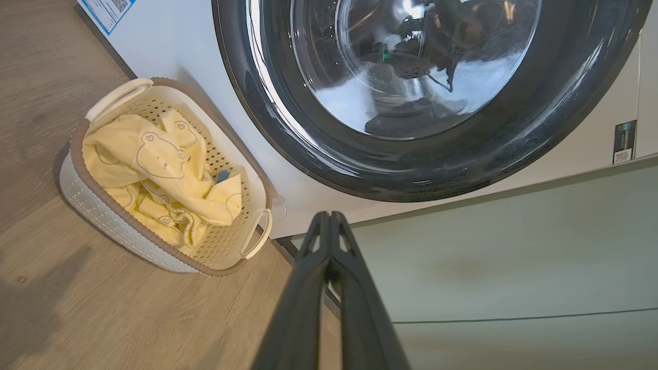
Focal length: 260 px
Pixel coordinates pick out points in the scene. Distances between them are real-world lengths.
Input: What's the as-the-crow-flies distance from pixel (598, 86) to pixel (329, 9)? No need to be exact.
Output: 36 centimetres
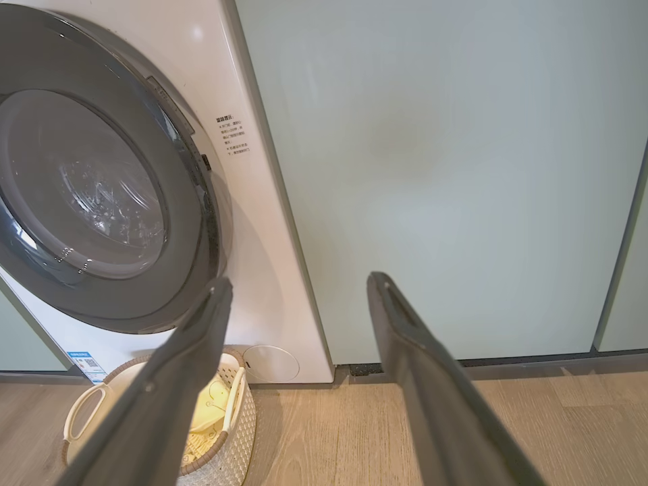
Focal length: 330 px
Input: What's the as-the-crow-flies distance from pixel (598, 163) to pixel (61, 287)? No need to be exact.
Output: 83 centimetres
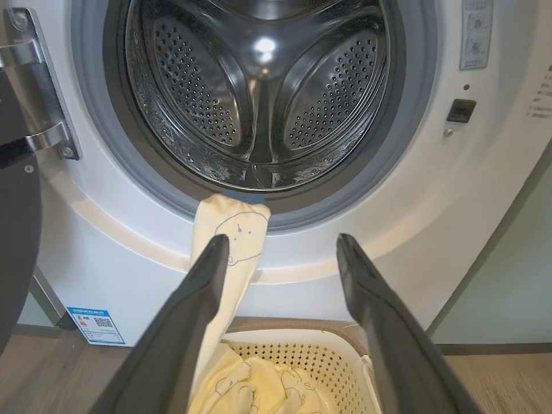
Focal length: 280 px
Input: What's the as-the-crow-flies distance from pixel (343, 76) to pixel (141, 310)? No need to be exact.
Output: 61 centimetres
